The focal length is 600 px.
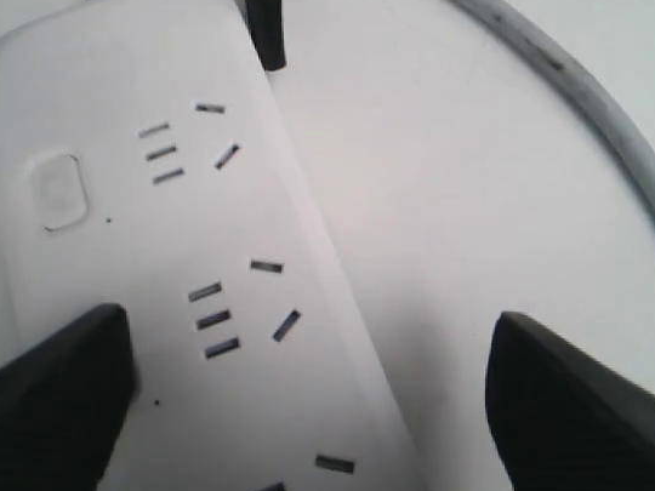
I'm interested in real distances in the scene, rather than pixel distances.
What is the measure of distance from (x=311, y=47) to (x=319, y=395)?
0.09 metres

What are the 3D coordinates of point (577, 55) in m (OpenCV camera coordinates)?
(0.063, -0.048, 0.152)

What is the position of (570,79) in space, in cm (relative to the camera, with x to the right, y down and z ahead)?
(6.0, -4.1, 15.1)

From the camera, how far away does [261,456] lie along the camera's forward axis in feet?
0.36

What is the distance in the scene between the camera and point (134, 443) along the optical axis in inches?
4.44

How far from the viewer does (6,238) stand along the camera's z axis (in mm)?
125

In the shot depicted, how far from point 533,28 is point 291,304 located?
97 mm

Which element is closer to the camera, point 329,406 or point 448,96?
point 329,406

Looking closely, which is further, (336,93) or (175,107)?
(336,93)

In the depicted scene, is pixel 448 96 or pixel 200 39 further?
pixel 448 96

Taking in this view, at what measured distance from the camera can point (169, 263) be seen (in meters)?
0.12

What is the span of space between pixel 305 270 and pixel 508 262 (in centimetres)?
5.4

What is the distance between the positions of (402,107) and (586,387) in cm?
8.7

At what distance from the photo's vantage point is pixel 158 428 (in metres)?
0.11

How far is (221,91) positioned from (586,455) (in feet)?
0.31

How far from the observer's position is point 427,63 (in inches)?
6.15

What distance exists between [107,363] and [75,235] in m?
0.03

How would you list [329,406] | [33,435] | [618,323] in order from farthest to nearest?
[618,323]
[329,406]
[33,435]

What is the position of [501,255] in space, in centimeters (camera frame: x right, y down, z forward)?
(4.1, 0.2, 14.5)

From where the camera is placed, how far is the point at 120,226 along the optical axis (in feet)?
0.40

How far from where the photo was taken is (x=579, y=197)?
0.15 meters

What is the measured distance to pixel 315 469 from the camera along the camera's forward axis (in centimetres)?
11.0

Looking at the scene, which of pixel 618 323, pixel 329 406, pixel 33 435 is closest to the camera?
pixel 33 435
